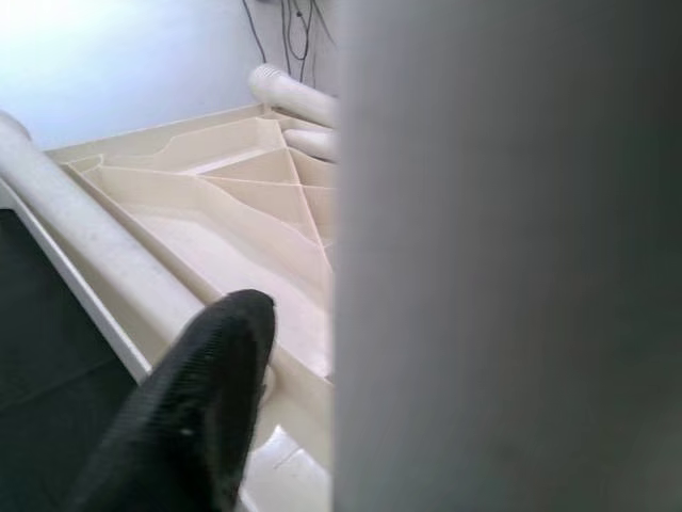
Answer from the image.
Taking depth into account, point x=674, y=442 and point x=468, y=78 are 74 mm apart.
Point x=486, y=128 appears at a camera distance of 62 mm.
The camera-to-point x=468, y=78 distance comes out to 64 mm.
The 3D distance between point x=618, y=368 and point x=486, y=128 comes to 51 mm.
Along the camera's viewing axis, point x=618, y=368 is 77 mm out.
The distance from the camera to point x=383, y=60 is 84 mm.
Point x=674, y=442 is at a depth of 78 mm.
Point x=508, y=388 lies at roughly 88 mm from the camera.
